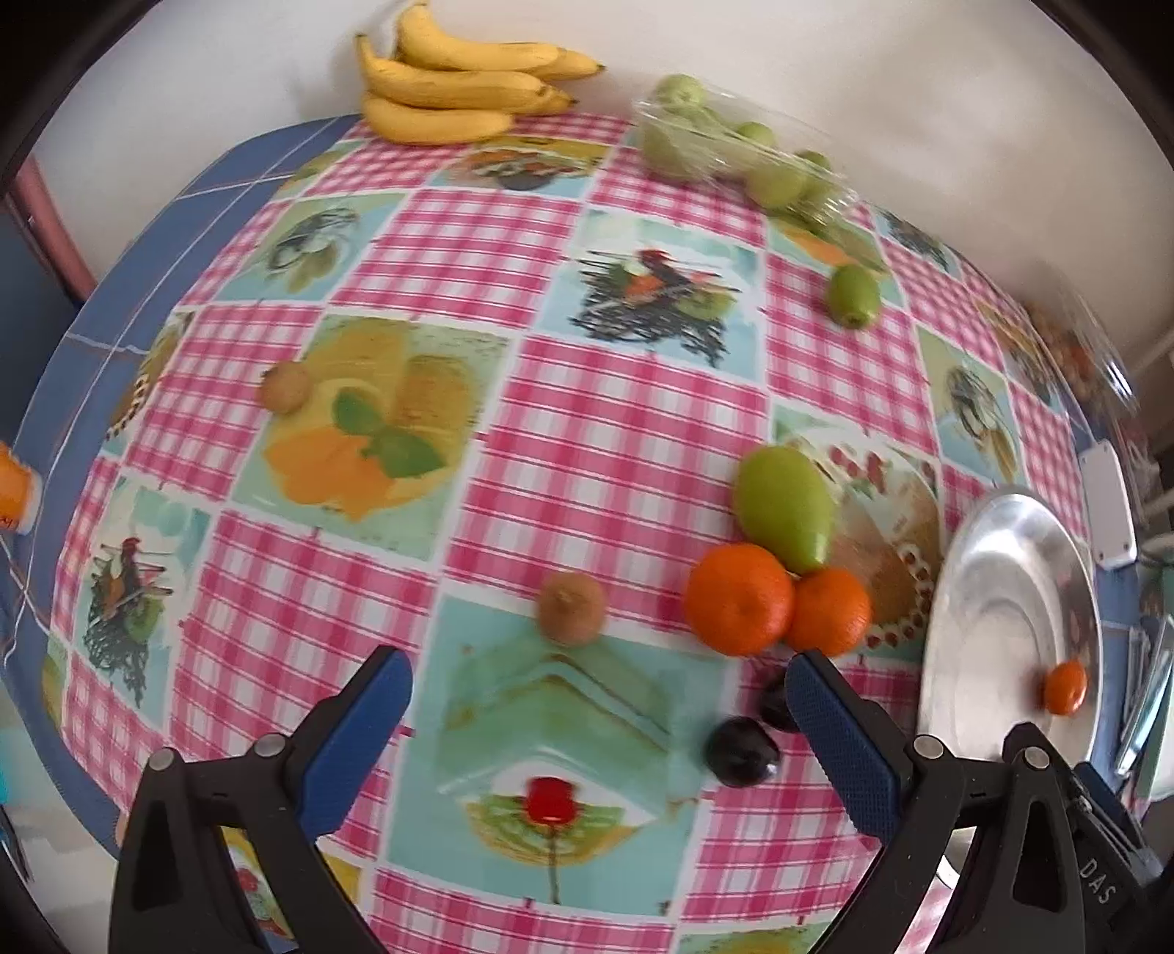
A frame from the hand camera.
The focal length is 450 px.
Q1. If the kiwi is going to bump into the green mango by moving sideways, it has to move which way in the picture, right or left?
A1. right

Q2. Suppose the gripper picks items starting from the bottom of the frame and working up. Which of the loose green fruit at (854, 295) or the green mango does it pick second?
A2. the loose green fruit

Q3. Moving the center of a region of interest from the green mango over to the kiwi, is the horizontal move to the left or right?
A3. left

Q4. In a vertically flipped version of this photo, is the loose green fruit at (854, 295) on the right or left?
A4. right

